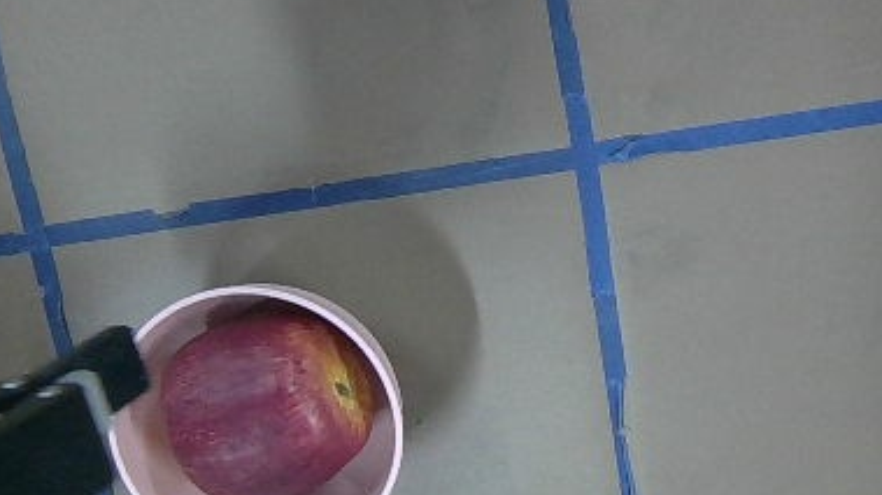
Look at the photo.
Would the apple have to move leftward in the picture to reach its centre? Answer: no
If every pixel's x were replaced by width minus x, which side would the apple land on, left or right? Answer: right
